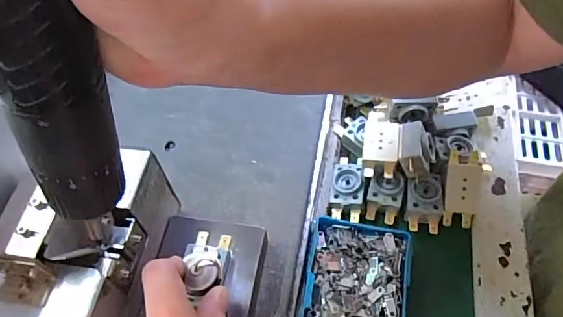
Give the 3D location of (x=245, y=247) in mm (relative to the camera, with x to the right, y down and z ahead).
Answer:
(-23, 57, 287)

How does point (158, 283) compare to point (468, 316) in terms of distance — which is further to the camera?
point (468, 316)

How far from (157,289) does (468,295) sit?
22.5 centimetres

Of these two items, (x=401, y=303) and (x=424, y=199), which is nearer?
(x=401, y=303)

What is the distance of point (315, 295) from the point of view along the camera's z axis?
0.308 m

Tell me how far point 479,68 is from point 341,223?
0.142 meters

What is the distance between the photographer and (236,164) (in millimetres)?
351

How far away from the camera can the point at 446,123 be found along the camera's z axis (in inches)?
14.66

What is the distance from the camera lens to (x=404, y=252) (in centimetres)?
31.7

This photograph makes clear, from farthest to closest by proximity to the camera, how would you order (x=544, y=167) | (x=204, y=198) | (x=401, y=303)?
(x=544, y=167), (x=204, y=198), (x=401, y=303)

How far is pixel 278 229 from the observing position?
0.320 metres

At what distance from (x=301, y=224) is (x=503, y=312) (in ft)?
0.506

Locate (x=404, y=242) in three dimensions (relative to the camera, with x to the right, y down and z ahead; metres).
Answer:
(0.090, 0.061, 0.323)

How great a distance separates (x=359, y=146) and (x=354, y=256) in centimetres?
10.2

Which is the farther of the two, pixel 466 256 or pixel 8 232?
pixel 466 256

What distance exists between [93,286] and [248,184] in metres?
0.144

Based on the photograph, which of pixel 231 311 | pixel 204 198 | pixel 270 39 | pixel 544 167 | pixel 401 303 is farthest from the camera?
pixel 544 167

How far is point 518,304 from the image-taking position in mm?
314

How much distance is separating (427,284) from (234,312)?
5.83 inches

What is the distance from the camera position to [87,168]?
17.2 centimetres

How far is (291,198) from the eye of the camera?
33.3cm

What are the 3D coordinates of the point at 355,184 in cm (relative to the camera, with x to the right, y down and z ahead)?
(5.9, 2.1, 35.3)

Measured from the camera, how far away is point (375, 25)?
0.670 ft
